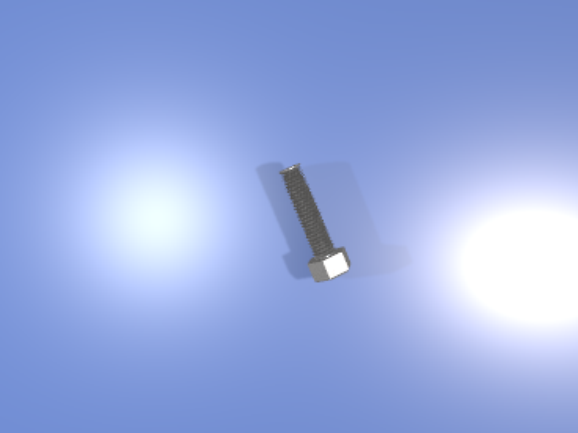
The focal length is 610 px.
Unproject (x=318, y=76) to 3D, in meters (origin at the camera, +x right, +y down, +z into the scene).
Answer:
(0.012, -0.059, 0.268)

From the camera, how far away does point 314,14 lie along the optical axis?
26.7 centimetres

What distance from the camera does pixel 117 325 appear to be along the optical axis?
9.58 inches

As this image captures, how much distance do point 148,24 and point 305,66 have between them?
0.067m

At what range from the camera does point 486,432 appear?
0.957 ft

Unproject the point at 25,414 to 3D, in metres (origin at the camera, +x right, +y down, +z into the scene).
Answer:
(-0.105, 0.079, 0.233)

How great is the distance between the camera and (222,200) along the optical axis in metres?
0.256

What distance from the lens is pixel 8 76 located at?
0.233 metres

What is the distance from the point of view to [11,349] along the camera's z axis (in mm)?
232

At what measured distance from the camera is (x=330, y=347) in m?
0.269

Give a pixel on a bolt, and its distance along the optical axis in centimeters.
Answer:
[314, 229], 25.5 centimeters

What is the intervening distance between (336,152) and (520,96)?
3.71 inches

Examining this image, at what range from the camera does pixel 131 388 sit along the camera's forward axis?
0.245m
